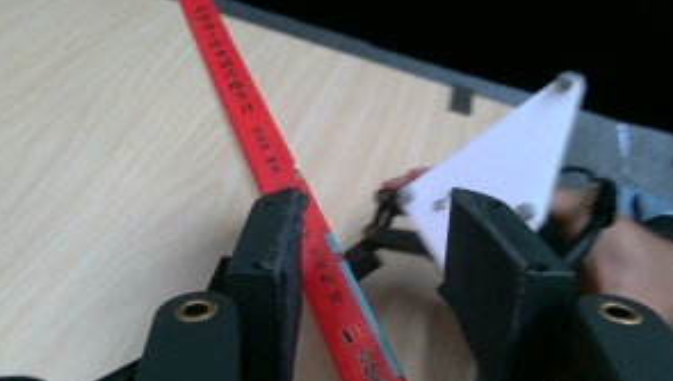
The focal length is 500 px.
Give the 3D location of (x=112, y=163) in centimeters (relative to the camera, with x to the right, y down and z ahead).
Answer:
(-15.9, -1.9, 35.1)

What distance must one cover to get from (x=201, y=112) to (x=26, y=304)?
0.640ft

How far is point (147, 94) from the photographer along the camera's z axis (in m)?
0.41

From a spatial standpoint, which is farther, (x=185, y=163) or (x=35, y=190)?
(x=185, y=163)

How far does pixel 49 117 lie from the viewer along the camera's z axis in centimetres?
37.2

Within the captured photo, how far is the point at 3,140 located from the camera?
0.35 meters

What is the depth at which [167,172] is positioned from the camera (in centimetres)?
35.4

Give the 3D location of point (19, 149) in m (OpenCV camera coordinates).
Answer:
(-0.223, -0.029, 0.346)

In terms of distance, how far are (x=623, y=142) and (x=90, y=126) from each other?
69.96 inches

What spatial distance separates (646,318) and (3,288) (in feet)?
1.02

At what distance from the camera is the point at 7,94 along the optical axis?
1.255ft

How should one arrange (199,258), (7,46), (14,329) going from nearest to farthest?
(14,329) < (199,258) < (7,46)

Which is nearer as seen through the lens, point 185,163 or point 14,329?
point 14,329

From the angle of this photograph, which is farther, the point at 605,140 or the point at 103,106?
the point at 605,140

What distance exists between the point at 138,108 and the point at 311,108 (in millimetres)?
142

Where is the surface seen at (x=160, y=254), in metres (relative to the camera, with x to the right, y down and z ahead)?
(-0.109, 0.040, 0.305)

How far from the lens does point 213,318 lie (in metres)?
0.07

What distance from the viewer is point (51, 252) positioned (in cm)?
29.4

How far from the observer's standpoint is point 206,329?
6.6cm

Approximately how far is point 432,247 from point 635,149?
1789mm

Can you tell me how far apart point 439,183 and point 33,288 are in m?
0.23

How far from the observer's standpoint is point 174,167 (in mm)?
358

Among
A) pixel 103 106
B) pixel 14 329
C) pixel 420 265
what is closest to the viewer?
pixel 14 329
